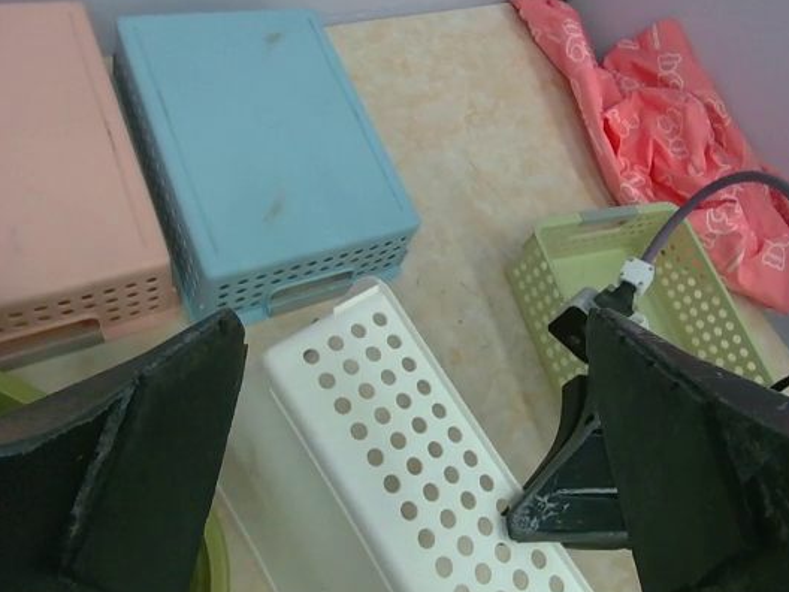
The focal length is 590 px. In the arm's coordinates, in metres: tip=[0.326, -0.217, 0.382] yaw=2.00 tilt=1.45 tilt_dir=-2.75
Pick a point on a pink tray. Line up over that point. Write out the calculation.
Pink tray: at (44, 247)
Spot straight below the gripper: (305, 465)
Gap right in the image ≈ -0.181 m
Gap up in the image ≈ 0.149 m
Image right, in the arm's axes = (cos(yaw), sin(yaw)) = (cos(2.00), sin(2.00)) = (-0.416, 0.909)
Image up, in the arm's axes = (-sin(yaw), cos(yaw)) = (-0.909, -0.416)
Move = gap right · image right + gap up · image up = -0.181 · (-0.416, 0.909) + 0.149 · (-0.909, -0.416) = (-0.060, -0.227) m
Target = tip + move = (0.326, -0.217) + (-0.060, -0.227) = (0.266, -0.444) m
Length of the move = √((-0.060)² + (-0.227)²) = 0.235 m
Lined up before the move (within 0.02 m)? 0.235 ≥ 0.02, so no
